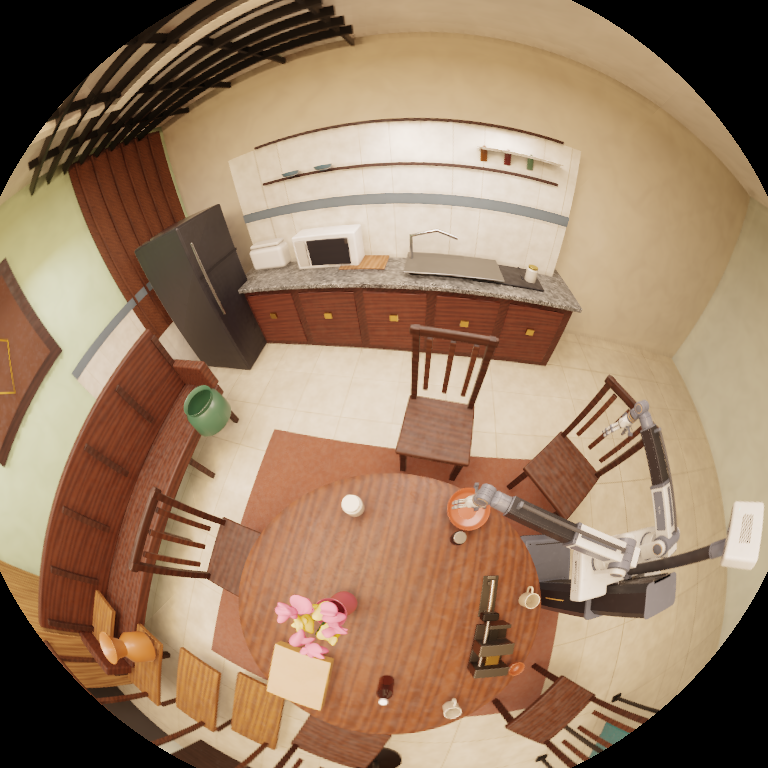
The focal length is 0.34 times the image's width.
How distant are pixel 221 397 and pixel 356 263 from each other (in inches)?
71.31

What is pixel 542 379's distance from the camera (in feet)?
8.44

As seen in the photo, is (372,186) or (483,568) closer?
(483,568)

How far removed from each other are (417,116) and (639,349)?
15.086 feet

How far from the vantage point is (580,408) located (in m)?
2.29

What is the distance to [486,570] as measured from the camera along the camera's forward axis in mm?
939

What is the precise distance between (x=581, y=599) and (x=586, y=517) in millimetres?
1492

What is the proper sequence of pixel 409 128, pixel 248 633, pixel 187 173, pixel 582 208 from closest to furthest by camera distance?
pixel 248 633
pixel 409 128
pixel 582 208
pixel 187 173

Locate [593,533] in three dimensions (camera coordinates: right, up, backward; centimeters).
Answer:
(77.3, -55.2, -61.2)

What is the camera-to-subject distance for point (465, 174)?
170.6 cm

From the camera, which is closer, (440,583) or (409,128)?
(440,583)

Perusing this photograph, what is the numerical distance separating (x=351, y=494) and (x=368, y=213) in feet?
8.12

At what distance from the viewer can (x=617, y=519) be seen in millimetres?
1488

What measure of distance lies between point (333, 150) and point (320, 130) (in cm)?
25.5

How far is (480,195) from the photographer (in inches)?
72.29

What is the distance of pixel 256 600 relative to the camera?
0.87 meters

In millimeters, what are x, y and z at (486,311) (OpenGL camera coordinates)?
(987, 698, -2282)

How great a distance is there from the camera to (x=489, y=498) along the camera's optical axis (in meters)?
0.81

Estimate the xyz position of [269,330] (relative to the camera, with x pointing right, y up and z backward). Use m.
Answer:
(-1.455, 0.680, -3.007)

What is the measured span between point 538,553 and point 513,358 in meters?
2.06

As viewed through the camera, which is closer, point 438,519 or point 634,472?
point 438,519

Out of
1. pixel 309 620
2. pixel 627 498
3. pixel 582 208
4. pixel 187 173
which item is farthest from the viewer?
pixel 187 173

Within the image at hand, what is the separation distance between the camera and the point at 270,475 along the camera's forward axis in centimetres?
210.6
